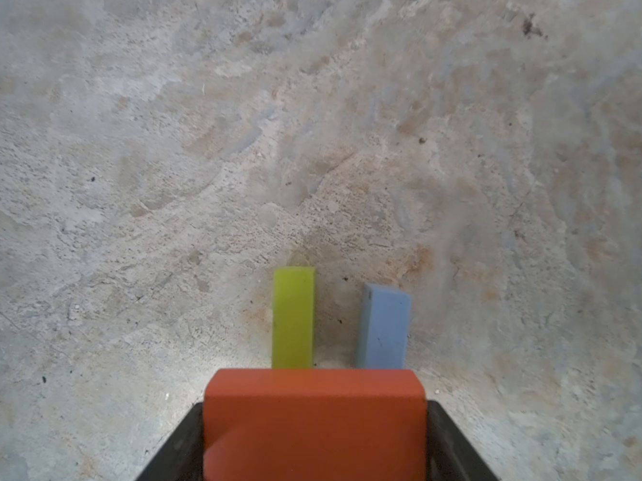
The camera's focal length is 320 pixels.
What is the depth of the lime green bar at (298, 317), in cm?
12.0
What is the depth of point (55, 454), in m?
0.151
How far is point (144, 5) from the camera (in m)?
0.159
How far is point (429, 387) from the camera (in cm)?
14.6
